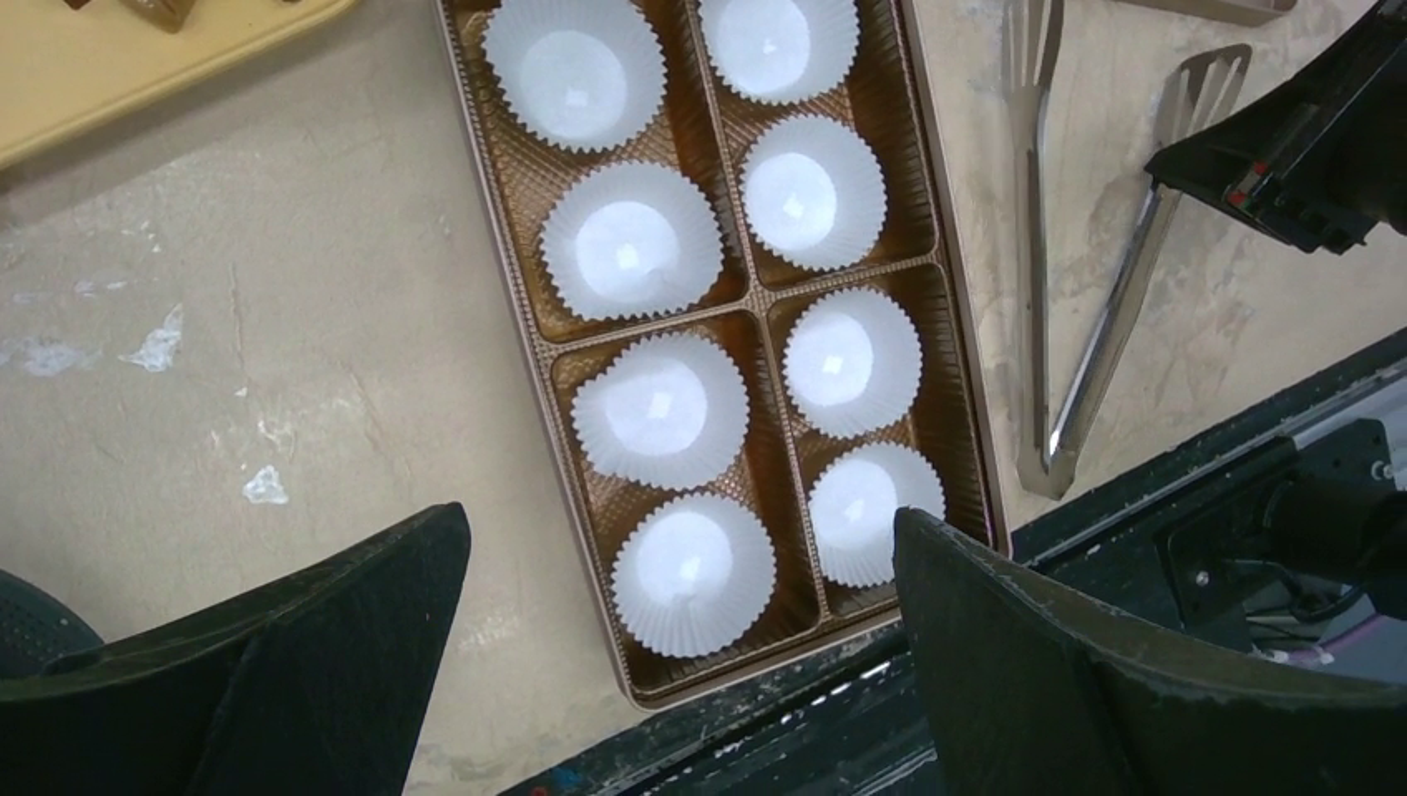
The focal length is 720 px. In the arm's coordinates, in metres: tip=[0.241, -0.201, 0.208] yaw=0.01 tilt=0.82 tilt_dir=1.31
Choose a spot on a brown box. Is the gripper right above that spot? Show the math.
Brown box: pixel (705, 128)
Going straight down, the gripper lands at: (584, 436)
Error right in the picture ≈ 0.050 m
Error up in the picture ≈ 0.134 m
Picture right, in the arm's axes = (cos(yaw), sin(yaw)) = (cos(0.01), sin(0.01)) = (1.000, 0.010)
Picture up, in the arm's axes = (-sin(yaw), cos(yaw)) = (-0.010, 1.000)
Move = error right * picture right + error up * picture up = 0.050 * (1.000, 0.010) + 0.134 * (-0.010, 1.000) = (0.049, 0.135) m
Target = tip + move = (0.241, -0.201) + (0.049, 0.135) = (0.290, -0.066) m
Length of the move = sqrt(0.049^2 + 0.135^2) = 0.144 m
Lined up (within 0.02 m)? 0.144 >= 0.02, so no
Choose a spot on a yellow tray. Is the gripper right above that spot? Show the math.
Yellow tray: pixel (90, 62)
Going straight down, the gripper lands at: (584, 436)
Error right in the picture ≈ -0.180 m
Error up in the picture ≈ 0.142 m
Picture right, in the arm's axes = (cos(yaw), sin(yaw)) = (cos(0.01), sin(0.01)) = (1.000, 0.010)
Picture up, in the arm's axes = (-sin(yaw), cos(yaw)) = (-0.010, 1.000)
Move = error right * picture right + error up * picture up = -0.180 * (1.000, 0.010) + 0.142 * (-0.010, 1.000) = (-0.181, 0.140) m
Target = tip + move = (0.241, -0.201) + (-0.181, 0.140) = (0.060, -0.061) m
Length of the move = sqrt((-0.181)^2 + 0.140^2) = 0.229 m
Lined up (within 0.02 m)? 0.229 >= 0.02, so no
